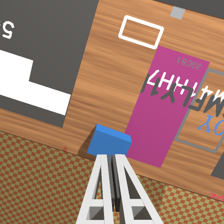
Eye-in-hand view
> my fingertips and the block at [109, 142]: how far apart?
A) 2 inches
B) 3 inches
B
